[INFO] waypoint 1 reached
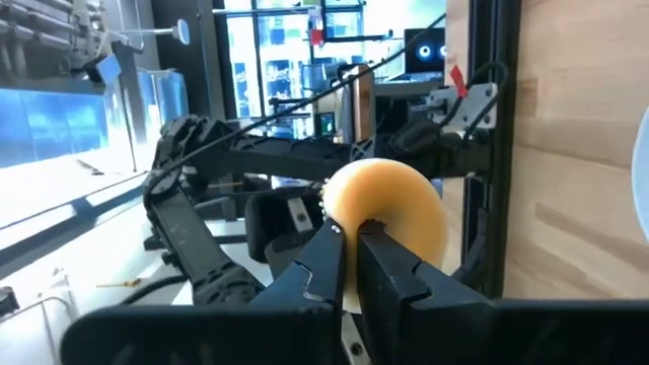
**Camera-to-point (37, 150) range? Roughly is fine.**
242 cm, roughly.

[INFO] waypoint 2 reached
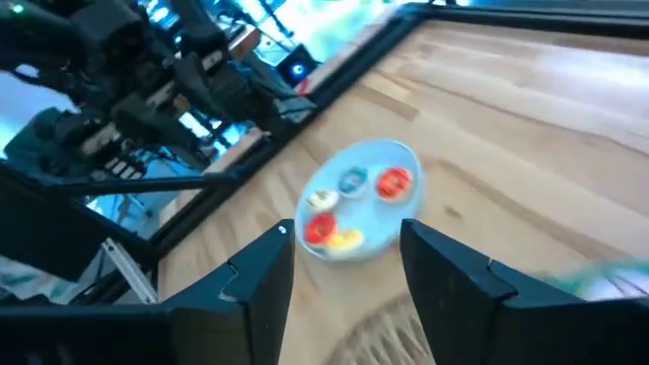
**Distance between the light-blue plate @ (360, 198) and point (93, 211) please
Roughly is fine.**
~47 cm

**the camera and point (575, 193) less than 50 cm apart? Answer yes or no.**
Yes

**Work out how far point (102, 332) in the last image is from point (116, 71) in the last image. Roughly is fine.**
Best guess: 33 cm.

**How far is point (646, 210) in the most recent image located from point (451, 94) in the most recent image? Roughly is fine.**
27 cm

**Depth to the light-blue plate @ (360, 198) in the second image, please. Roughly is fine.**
Around 45 cm.

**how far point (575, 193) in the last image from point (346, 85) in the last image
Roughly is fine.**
~44 cm

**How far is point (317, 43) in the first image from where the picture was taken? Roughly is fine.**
About 352 cm from the camera.

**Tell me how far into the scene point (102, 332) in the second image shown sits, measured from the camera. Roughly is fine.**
Point (102, 332) in the second image shown sits about 3 cm away.

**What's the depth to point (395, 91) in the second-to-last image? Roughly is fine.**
Roughly 140 cm from the viewpoint.

